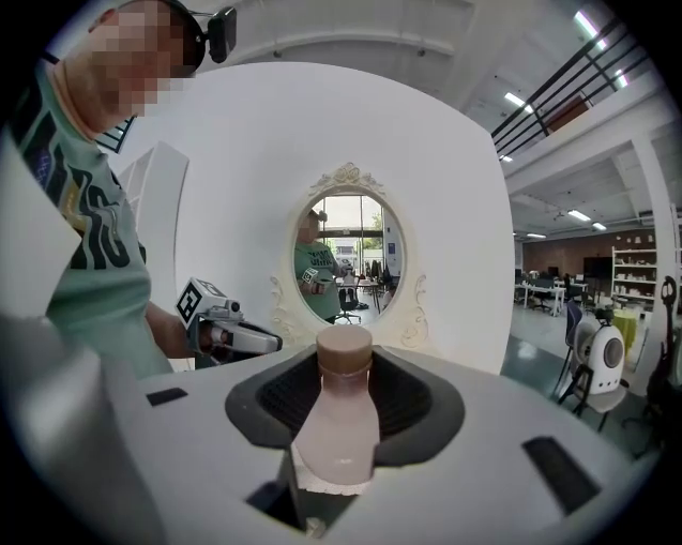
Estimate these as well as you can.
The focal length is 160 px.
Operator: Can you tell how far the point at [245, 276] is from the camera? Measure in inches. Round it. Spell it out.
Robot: twenty-six inches
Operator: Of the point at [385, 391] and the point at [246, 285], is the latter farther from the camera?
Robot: yes
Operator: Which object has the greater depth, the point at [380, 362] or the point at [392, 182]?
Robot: the point at [392, 182]
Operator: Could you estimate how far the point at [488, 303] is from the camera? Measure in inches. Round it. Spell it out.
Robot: twenty-four inches
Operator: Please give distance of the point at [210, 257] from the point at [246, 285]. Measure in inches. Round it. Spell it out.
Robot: eleven inches
